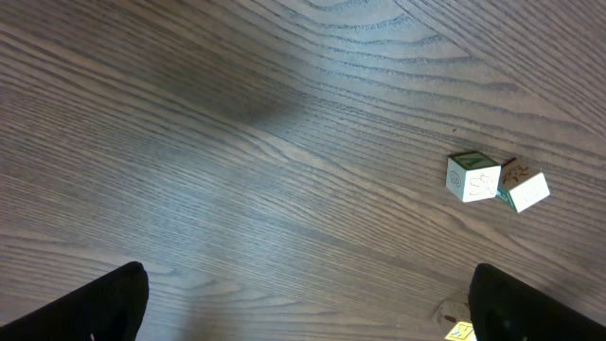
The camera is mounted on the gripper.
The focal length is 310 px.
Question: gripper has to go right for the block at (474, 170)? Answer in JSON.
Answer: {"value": true}

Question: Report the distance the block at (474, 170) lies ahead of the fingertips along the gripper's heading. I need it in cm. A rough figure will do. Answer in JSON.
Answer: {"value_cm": 15}

